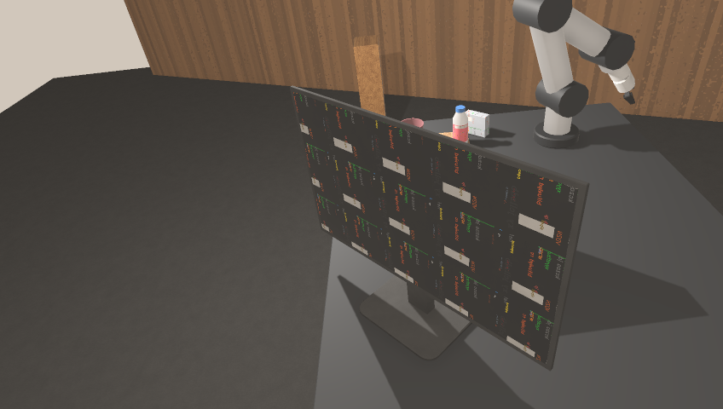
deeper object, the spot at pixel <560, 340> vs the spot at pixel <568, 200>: The spot at pixel <560, 340>.
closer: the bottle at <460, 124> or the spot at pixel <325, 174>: The spot at pixel <325, 174>.
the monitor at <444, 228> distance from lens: 80.6 cm.
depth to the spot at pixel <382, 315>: 102.3 cm.
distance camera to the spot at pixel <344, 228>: 107.9 cm.
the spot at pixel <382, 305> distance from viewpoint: 104.7 cm.
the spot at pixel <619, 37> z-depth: 137.2 cm.
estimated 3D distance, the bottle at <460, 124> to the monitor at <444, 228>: 81.3 cm.
